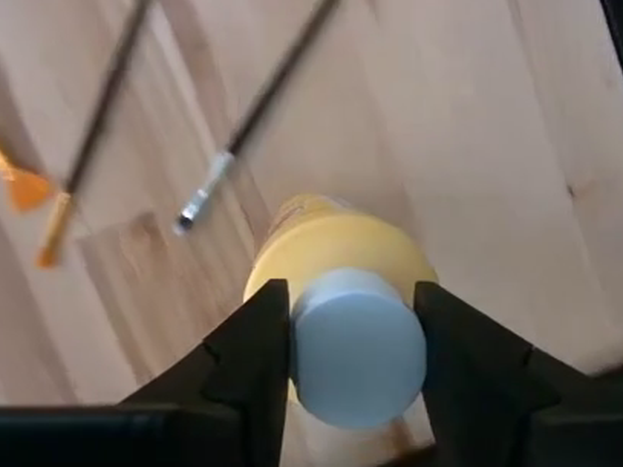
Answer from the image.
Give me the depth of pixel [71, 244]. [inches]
10.4 inches.

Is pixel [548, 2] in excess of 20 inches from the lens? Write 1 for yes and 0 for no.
0

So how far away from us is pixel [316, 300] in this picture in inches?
3.7 inches.

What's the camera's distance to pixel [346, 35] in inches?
10.5 inches.

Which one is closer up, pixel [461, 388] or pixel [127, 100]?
Pixel [461, 388].

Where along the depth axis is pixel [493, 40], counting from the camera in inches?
10.8 inches.

